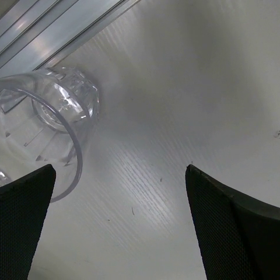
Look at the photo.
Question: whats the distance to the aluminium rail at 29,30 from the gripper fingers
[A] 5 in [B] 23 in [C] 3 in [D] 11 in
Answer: A

